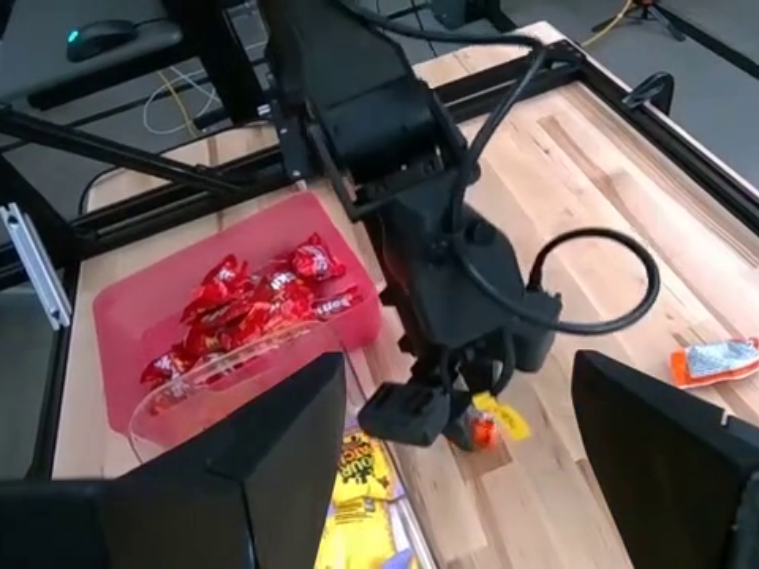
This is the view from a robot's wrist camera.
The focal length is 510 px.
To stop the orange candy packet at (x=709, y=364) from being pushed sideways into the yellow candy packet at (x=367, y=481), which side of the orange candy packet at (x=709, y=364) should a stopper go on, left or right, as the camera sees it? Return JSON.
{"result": "left"}
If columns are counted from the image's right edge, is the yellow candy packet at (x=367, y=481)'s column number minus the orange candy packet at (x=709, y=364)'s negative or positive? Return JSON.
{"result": "positive"}
